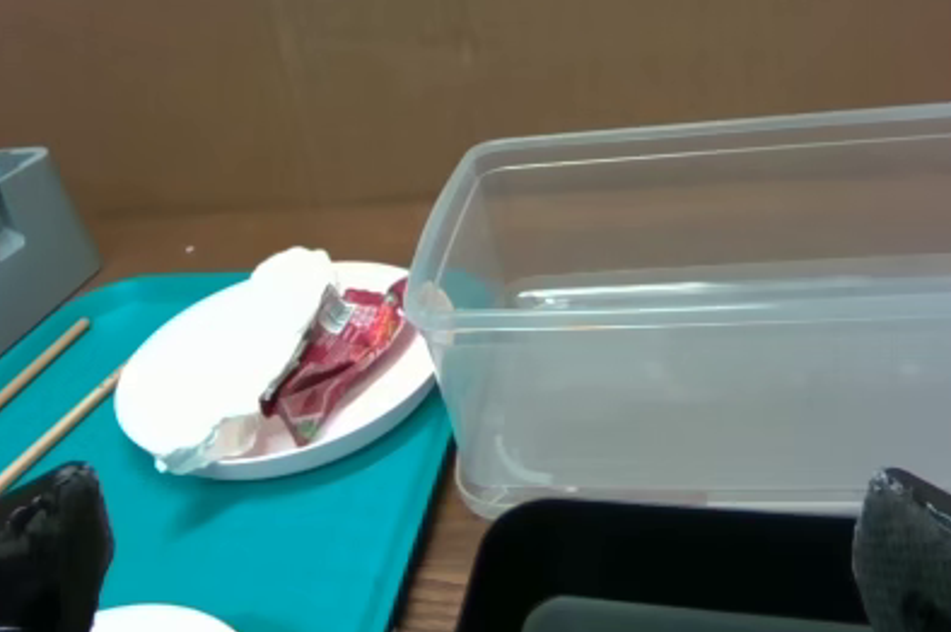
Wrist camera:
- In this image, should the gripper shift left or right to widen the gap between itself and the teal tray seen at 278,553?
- Right.
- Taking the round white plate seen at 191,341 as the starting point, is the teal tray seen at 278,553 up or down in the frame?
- Down.
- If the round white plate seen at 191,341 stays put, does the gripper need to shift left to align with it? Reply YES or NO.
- YES.
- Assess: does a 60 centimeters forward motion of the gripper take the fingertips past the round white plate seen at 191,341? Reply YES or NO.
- YES.
